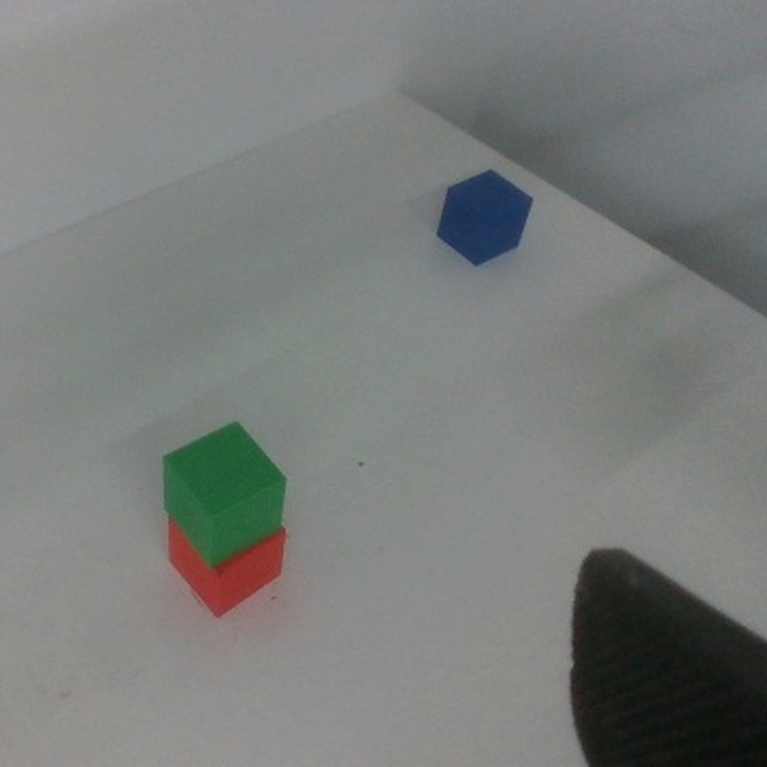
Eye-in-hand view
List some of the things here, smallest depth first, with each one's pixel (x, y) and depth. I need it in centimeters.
- green cube: [222, 491]; 51.4 cm
- red cube: [229, 584]; 56.5 cm
- blue cube: [484, 216]; 77.2 cm

